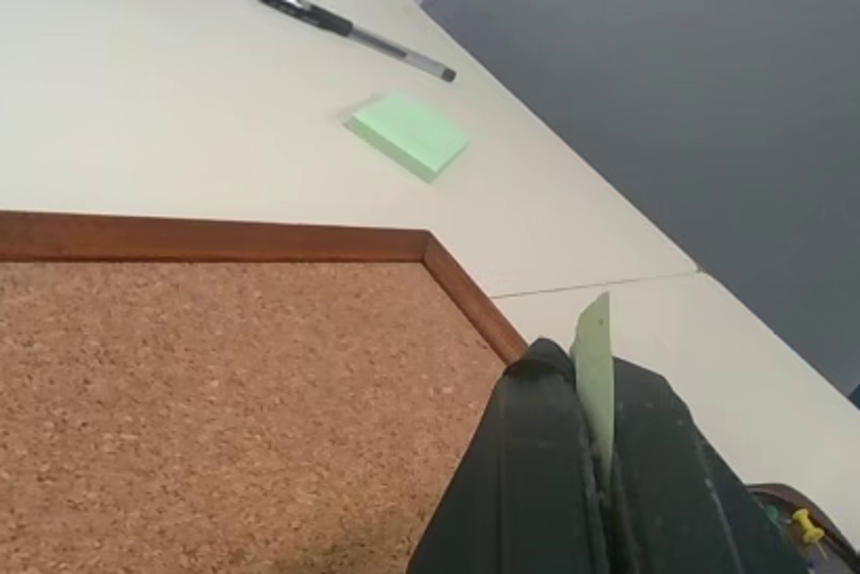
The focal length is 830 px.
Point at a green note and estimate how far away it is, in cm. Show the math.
Position in the image: (400, 127)
Edge pixels: (369, 105), (450, 158)
Size in pixels = sqrt((450 - 369)^2 + (158 - 105)^2) = 97 px
Actual size: about 5.3 cm
Distance = focal length * actual size / size in pixels = 830 * 5.3 / 97 = 45.4 cm
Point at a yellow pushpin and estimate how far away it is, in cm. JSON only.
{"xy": [814, 537], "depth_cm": 32.5}
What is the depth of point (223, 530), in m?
0.18
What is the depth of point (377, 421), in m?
0.24
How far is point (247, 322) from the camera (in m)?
0.24
